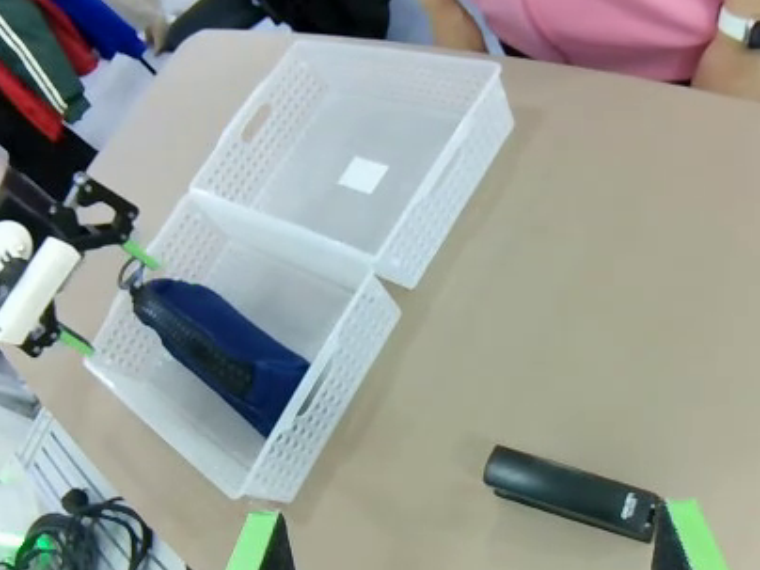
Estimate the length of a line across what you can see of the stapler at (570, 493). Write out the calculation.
True size ~ 3.2 cm
Endpoints: (564, 516), (578, 469)
Apparent size = sqrt((578 - 564)**2 + (516 - 469)**2) = 49 px
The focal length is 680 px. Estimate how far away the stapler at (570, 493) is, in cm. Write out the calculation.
Depth = focal length * true size / apparent size = 680 * 3.2 / 49 = 44.4 cm
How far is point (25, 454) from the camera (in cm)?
96.3
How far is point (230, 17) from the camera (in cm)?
198.6
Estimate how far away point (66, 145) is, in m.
1.753
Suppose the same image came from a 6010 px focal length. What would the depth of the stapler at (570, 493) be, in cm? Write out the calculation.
Depth = focal length * true size / apparent size = 6010 * 3.2 / 49 = 392.5 cm
